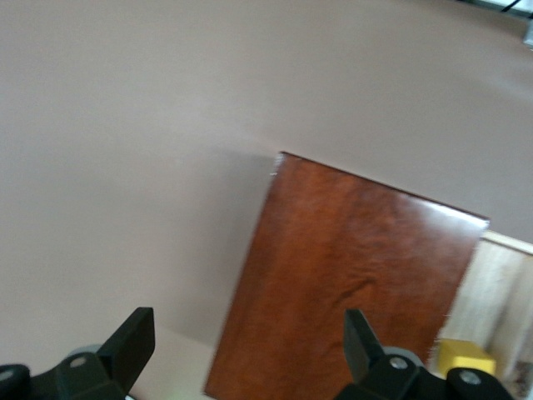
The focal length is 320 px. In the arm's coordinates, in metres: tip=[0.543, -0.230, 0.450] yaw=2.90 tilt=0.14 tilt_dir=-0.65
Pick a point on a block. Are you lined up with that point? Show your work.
Block: pixel (466, 357)
Where the gripper would land: (287, 246)
Gap right in the picture ≈ 0.236 m
Gap up in the picture ≈ -0.158 m
Picture right, in the arm's axes = (cos(yaw), sin(yaw)) = (cos(2.90), sin(2.90)) = (-0.971, 0.239)
Picture up, in the arm's axes = (-sin(yaw), cos(yaw)) = (-0.239, -0.971)
Move = gap right × picture right + gap up × picture up = 0.236 × (-0.971, 0.239) + (-0.158) × (-0.239, -0.971) = (-0.191, 0.210) m
Goal = tip + move = (0.543, -0.230) + (-0.191, 0.210) = (0.352, -0.020) m
Distance to move = √((-0.191)² + 0.210²) = 0.284 m
Lined up (within 0.02 m)? 0.284 ≥ 0.02, so no
